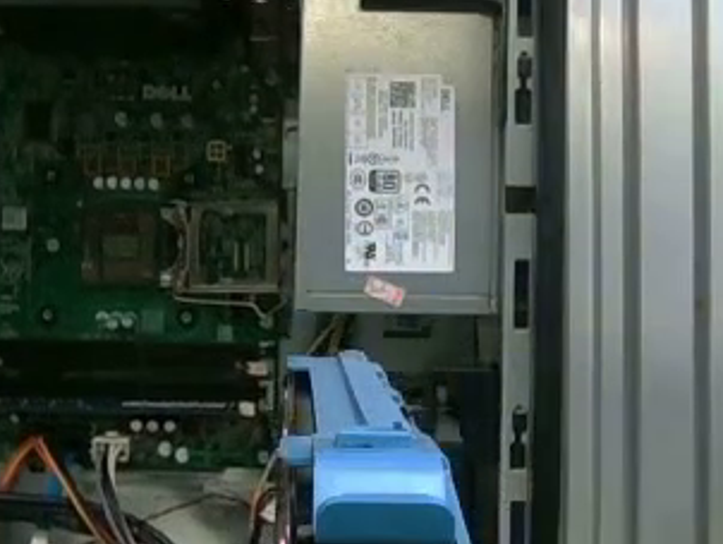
As far as I can tell, the spot at pixel column 257, row 8 is 428 millimetres from the camera.
The distance from the camera to the spot at pixel column 104, row 204 is 501 millimetres.
Between the spot at pixel column 262, row 240 and the spot at pixel column 348, row 470, the nearer to the camera turns out to be the spot at pixel column 348, row 470.
